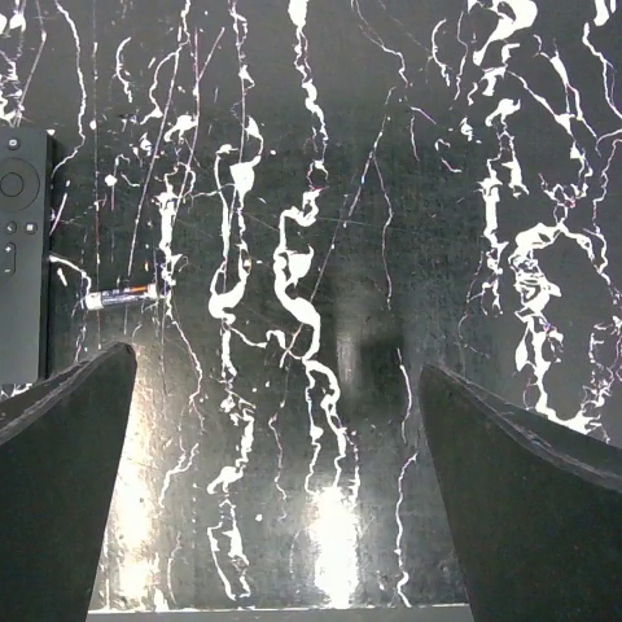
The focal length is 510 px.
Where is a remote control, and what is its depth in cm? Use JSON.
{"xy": [11, 350], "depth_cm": 29.6}
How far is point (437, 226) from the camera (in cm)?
29.5
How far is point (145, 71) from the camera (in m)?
0.306
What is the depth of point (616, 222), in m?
0.290
